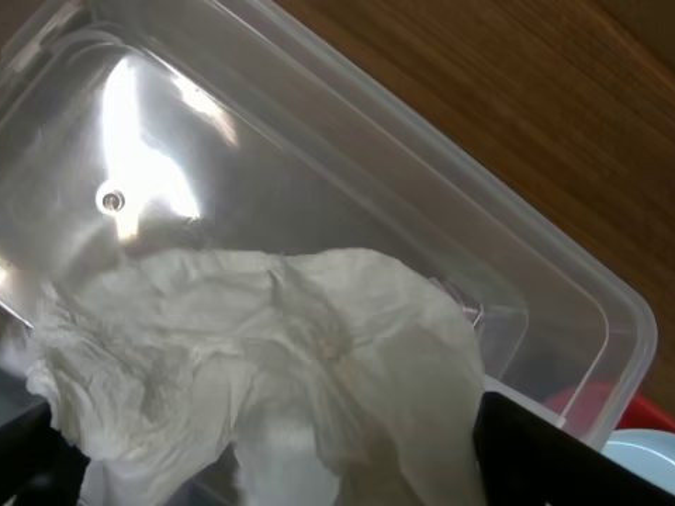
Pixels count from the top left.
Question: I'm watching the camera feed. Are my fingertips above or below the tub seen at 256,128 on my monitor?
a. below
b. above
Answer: a. below

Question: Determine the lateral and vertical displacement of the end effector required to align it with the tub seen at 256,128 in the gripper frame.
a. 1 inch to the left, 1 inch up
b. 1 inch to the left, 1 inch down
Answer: a. 1 inch to the left, 1 inch up

